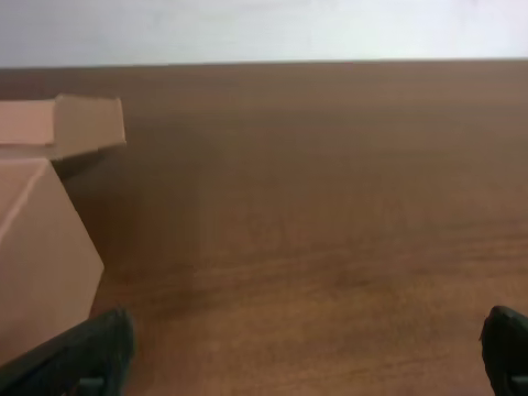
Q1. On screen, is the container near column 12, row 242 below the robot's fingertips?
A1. No.

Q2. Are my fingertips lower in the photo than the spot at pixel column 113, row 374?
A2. No.

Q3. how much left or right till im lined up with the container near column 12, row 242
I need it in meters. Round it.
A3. The lateral shift required before the jaws line up with the container near column 12, row 242 is 0.14 m left.

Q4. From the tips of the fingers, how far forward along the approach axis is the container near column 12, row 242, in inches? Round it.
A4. The gripper's remaining advance to be level with the container near column 12, row 242 is 3 in.

